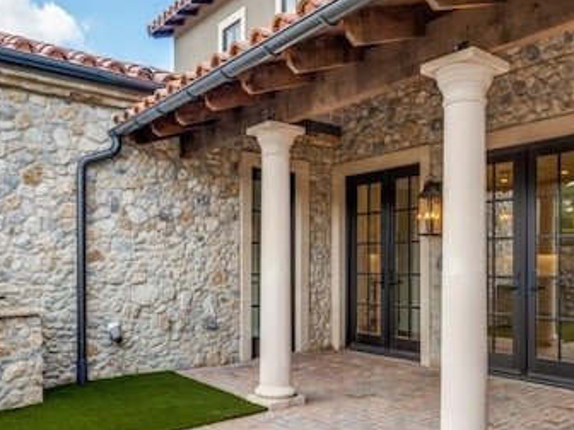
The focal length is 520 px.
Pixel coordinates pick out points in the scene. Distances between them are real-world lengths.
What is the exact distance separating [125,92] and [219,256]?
7.20 feet

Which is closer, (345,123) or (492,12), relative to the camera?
(492,12)

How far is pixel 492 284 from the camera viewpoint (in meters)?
5.78

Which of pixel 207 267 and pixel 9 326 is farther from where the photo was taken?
pixel 207 267

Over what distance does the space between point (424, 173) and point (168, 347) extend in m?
3.83

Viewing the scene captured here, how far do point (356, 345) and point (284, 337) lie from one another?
9.85 feet

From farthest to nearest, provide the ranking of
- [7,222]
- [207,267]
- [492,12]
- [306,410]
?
[207,267] → [7,222] → [306,410] → [492,12]

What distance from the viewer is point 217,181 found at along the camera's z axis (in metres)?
6.79

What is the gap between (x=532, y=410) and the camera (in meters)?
4.30

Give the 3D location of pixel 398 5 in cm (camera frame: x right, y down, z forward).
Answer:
(69, -126, 322)

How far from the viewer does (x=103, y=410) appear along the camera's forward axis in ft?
15.1

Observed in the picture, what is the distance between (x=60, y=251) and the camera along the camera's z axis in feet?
18.5

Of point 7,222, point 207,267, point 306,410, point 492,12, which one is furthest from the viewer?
point 207,267

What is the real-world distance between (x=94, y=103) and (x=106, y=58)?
0.48m

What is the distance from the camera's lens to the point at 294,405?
15.3 ft

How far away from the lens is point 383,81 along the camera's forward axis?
3691 mm

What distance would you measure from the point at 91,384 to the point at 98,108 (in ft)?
9.80

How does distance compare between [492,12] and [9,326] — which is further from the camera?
[9,326]

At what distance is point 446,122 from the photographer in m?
3.27

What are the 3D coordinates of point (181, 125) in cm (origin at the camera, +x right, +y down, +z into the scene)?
(-104, -89, 544)

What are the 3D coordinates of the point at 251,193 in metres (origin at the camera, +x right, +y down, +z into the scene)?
(-0.45, -0.27, 7.16)

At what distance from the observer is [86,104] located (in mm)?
5877

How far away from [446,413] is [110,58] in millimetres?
4930
